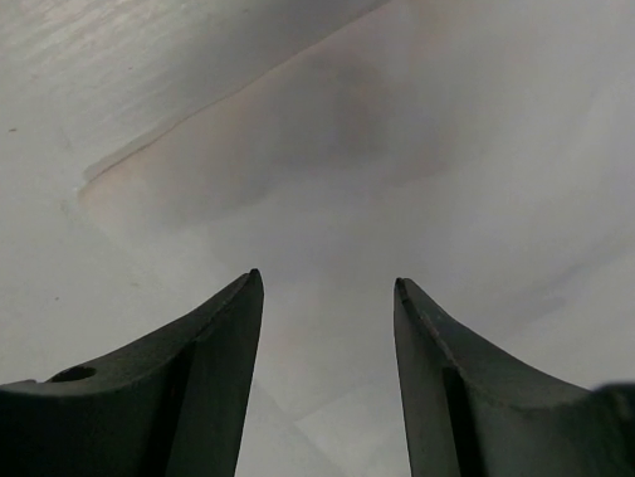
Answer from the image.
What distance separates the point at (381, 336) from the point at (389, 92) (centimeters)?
roughly 11.4 centimeters
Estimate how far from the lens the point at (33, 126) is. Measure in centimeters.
Maybe 16.5 centimeters.
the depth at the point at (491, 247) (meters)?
Its depth is about 0.212 meters.
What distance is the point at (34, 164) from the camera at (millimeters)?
Somewhere near 171 millimeters.
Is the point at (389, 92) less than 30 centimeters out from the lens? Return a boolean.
True
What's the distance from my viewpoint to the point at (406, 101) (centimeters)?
I'd estimate 17.5 centimeters.
